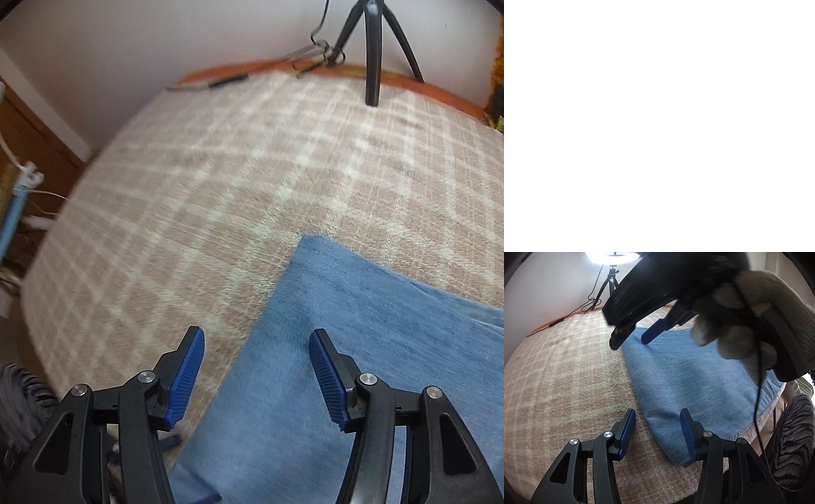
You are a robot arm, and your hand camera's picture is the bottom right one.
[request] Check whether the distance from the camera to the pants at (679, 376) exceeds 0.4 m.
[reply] No.
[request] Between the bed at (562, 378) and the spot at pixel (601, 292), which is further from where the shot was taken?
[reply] I think the spot at pixel (601, 292).
